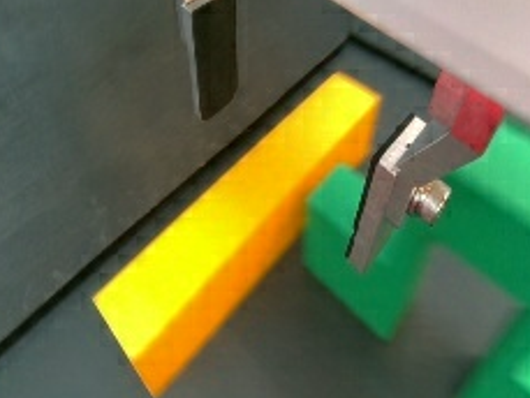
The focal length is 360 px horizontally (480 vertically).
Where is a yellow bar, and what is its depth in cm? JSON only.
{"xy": [163, 308], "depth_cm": 17.6}
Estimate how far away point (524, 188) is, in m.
0.116
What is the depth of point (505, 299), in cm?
20.9
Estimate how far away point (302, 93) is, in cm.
31.3
